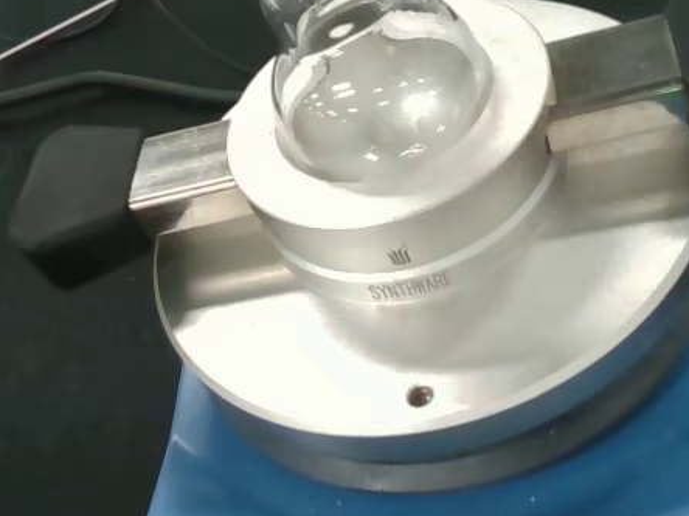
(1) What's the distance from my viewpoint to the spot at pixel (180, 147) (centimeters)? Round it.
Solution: roughly 25 cm
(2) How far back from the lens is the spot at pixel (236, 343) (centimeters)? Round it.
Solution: roughly 24 cm
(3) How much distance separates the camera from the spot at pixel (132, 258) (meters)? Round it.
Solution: roughly 0.25 m
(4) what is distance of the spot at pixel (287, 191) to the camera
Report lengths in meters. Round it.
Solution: roughly 0.22 m
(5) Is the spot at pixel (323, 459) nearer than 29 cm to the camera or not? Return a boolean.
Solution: true
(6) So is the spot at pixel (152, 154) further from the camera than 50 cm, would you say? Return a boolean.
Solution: false
